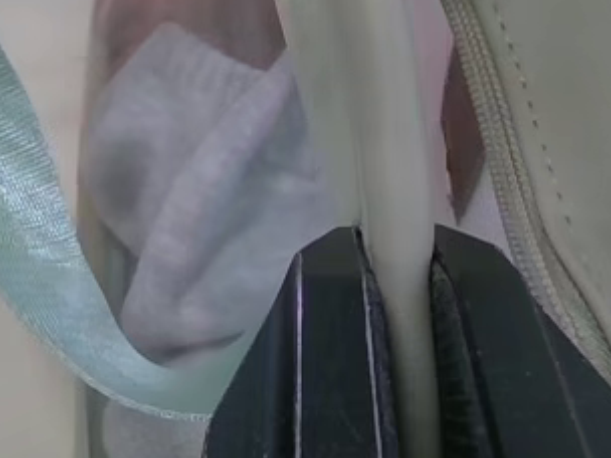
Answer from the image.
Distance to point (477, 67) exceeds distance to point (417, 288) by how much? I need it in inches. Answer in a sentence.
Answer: Along the optical axis, point (477, 67) is offset behind point (417, 288) by 1.1 inches.
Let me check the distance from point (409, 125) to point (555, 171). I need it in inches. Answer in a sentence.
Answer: The 3D distance between point (409, 125) and point (555, 171) comes to 1.1 inches.
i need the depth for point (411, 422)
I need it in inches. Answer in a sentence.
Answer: The distance between the camera and point (411, 422) comes out to 2.8 inches.
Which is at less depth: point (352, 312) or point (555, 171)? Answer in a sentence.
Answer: For point (352, 312) versus point (555, 171), closer to the camera is point (352, 312).
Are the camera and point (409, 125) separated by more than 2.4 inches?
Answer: Yes
